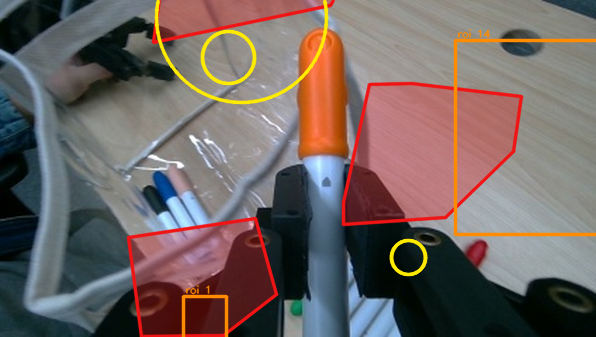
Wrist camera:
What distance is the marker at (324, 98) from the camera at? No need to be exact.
Roughly 0.12 metres.

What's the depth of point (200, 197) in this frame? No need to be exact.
It's roughly 0.36 metres from the lens.

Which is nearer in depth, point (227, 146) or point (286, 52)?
Should be point (227, 146).

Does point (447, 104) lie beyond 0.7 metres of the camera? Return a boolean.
False

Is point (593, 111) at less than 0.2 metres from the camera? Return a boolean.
False

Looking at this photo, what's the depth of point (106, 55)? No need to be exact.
The camera is 0.39 metres from point (106, 55).

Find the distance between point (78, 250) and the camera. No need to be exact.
0.41 metres or so.

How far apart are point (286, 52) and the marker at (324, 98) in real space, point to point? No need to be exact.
I get 0.36 metres.

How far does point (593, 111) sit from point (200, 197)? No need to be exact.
~0.46 metres

